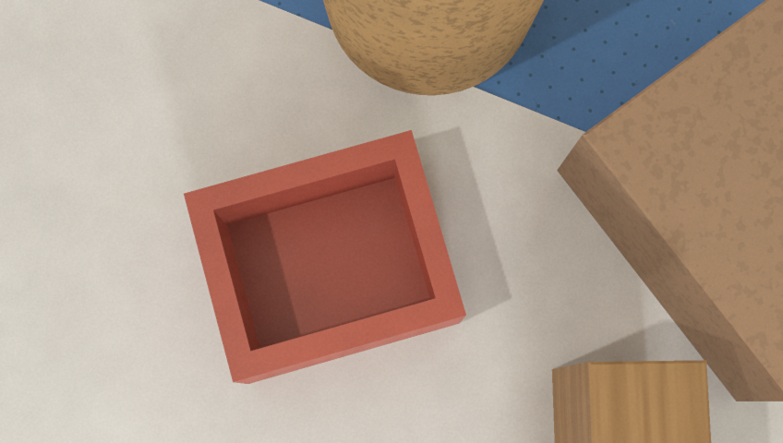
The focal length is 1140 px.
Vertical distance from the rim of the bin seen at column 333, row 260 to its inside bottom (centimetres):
3
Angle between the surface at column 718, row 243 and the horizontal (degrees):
0
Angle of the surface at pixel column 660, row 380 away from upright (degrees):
90
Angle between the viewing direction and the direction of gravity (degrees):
9
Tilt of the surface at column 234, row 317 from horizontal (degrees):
0
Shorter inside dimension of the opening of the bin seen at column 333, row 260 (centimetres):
5
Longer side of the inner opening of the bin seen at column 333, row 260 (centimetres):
6
